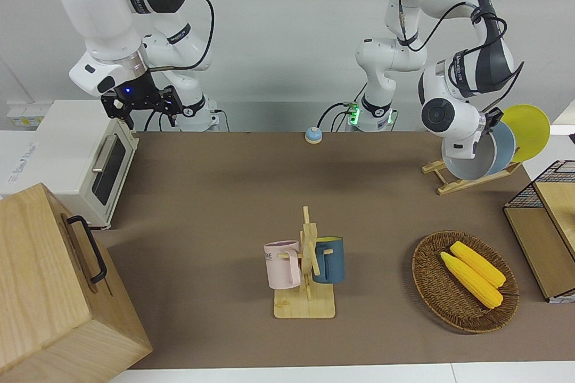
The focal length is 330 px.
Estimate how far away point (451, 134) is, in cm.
72.9
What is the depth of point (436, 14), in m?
0.79
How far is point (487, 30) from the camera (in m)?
0.68
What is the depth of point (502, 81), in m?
0.67
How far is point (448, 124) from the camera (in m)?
0.69
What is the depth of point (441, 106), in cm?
68.9
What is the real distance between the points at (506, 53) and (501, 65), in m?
0.03
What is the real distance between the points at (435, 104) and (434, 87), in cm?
4.8
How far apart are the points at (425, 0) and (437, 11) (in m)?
0.04
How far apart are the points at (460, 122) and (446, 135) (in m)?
0.04
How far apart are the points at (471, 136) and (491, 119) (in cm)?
15.5
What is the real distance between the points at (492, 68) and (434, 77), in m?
0.11
